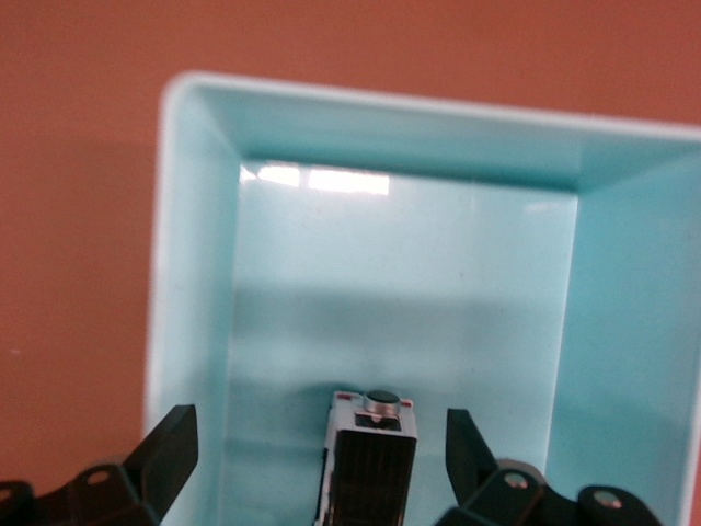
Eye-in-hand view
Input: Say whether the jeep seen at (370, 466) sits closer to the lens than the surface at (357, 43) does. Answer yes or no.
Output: Yes.
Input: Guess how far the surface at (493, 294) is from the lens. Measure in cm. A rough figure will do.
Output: 28 centimetres.
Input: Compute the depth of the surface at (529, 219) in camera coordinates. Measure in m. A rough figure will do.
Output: 0.28 metres.
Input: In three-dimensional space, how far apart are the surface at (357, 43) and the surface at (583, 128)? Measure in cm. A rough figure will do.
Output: 16 centimetres.
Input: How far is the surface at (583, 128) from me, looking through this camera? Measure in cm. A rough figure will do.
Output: 17 centimetres.
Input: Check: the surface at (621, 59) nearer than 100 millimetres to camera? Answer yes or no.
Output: No.
